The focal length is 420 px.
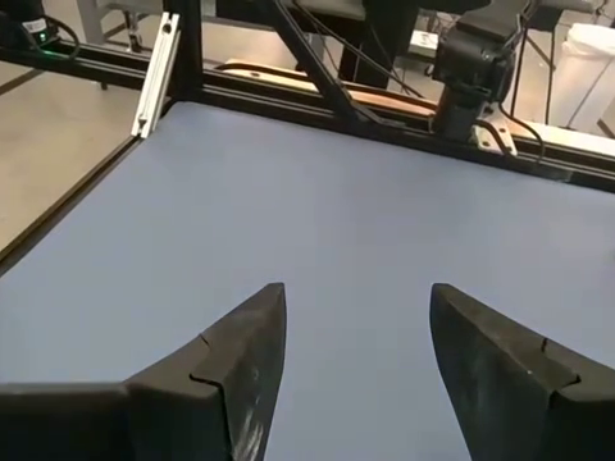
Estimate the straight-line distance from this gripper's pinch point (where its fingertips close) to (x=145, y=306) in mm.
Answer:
243

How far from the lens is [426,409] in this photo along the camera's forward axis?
0.901 ft

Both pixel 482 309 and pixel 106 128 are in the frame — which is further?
pixel 106 128

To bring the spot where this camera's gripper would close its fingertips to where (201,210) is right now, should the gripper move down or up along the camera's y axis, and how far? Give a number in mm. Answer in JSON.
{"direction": "up", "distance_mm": 38}

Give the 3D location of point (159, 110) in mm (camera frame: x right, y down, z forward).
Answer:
(-177, -144, 502)

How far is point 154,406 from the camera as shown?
0.04 m

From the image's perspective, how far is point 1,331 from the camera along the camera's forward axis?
278 mm

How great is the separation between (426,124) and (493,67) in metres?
0.12

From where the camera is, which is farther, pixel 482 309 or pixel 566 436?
pixel 482 309

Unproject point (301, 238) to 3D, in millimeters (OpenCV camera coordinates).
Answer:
(-5, 8, 385)

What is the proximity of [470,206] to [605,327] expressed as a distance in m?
0.17

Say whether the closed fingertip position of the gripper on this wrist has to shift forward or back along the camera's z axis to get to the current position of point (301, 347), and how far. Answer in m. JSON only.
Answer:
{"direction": "forward", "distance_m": 0.190}

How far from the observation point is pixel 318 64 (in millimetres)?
501

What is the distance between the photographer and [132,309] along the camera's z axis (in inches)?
12.01

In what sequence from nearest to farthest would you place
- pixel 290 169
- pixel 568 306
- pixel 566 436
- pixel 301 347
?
1. pixel 566 436
2. pixel 301 347
3. pixel 568 306
4. pixel 290 169

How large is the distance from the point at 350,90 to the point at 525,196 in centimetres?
30.5

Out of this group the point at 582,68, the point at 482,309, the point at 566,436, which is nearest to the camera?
the point at 566,436

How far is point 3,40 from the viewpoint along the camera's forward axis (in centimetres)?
55.8

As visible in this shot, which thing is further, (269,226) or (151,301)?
(269,226)

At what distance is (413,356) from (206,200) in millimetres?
239

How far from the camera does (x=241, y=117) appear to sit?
1.770ft

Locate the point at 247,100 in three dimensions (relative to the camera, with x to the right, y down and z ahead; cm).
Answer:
(-7.8, -17.0, 54.5)

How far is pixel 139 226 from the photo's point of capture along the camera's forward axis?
1.213ft

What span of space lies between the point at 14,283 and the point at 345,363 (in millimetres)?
248

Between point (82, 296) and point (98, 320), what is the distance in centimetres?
2.6

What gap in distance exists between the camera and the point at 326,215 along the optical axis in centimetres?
41.3

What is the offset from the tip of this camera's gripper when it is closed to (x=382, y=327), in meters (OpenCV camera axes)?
(0.044, 0.056, 0.212)
